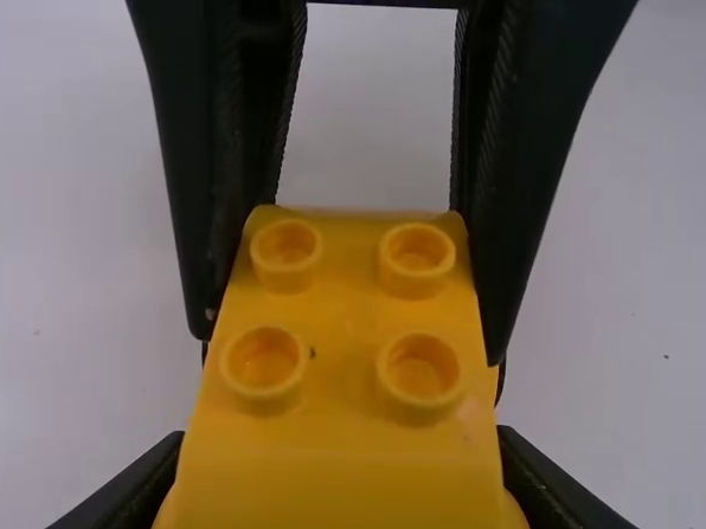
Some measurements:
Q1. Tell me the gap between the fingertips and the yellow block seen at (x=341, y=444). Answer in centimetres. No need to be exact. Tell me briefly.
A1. Straight-line range from the fingertips to the yellow block seen at (x=341, y=444): 5cm.

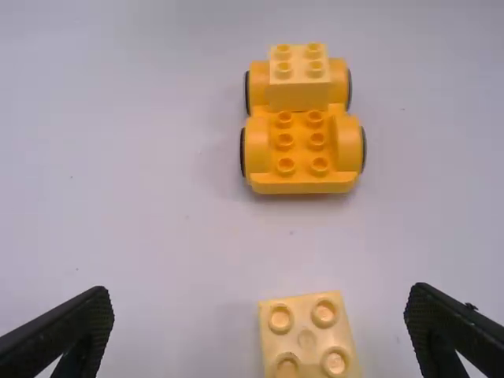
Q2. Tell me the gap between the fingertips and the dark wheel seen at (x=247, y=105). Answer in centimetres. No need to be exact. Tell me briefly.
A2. Straight-line range from the fingertips to the dark wheel seen at (x=247, y=105): 12cm.

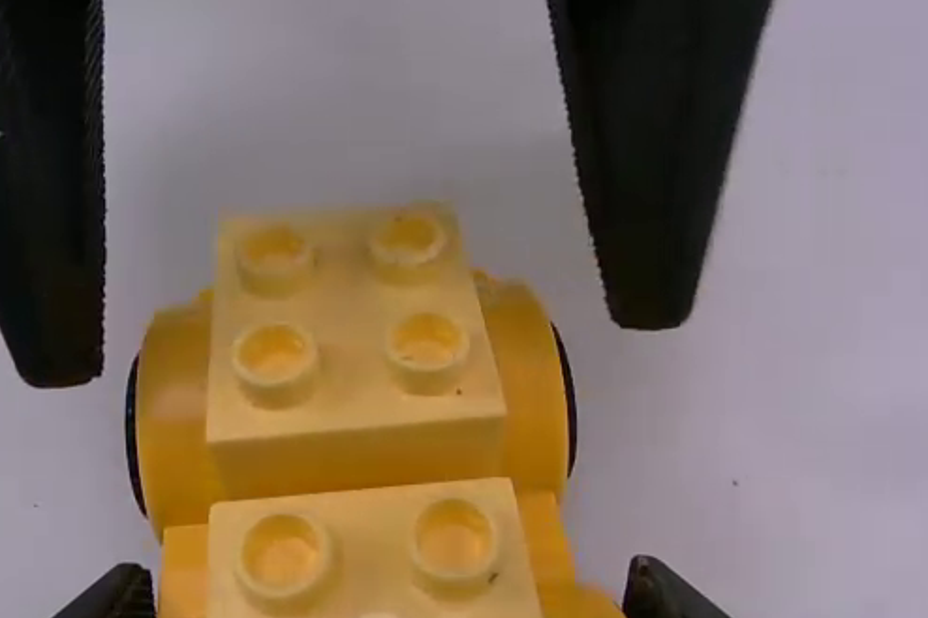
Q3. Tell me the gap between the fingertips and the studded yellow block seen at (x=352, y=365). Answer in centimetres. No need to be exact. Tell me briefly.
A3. Straight-line range from the fingertips to the studded yellow block seen at (x=352, y=365): 3cm.

